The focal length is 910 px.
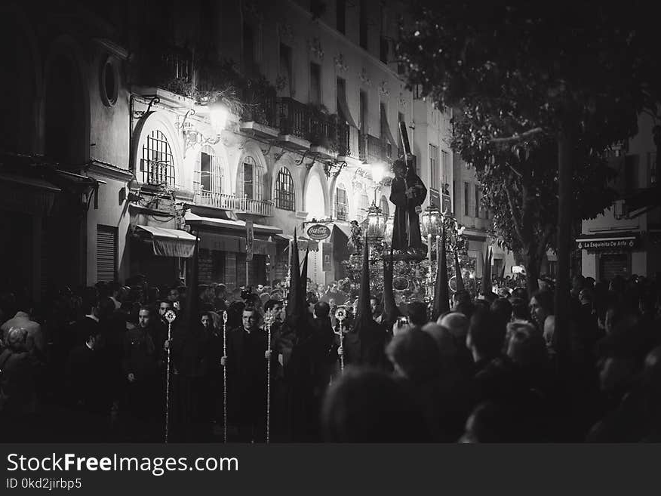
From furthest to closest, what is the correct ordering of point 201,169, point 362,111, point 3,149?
point 362,111 → point 201,169 → point 3,149

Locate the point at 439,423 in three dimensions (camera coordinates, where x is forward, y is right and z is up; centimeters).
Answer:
(446, 53, -86)

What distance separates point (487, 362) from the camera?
5.50 metres

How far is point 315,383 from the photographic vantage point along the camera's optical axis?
416 inches

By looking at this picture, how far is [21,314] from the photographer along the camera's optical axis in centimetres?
1078

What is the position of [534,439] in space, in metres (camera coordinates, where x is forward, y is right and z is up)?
(4.09, 0.91, -0.85)

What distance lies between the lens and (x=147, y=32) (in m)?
22.8

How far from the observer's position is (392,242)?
19.0 metres

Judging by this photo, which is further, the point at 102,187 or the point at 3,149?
the point at 102,187

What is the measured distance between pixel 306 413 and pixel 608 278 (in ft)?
72.4

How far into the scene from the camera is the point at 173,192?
23.6 m

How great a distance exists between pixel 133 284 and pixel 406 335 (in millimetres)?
15688

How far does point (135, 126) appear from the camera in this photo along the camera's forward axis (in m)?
22.3

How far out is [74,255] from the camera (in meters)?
19.8

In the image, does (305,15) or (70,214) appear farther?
(305,15)

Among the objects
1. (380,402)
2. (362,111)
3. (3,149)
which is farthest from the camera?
(362,111)

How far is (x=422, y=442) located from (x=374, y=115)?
35760 mm

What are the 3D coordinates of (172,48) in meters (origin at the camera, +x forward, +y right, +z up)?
(23.41, -4.05, 5.10)

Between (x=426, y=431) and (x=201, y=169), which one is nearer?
(x=426, y=431)

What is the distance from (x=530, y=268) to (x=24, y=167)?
10.0 metres

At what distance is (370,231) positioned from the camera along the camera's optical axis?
65.4 feet

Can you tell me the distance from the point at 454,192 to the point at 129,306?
36621 mm

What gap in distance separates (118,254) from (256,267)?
27.0 feet
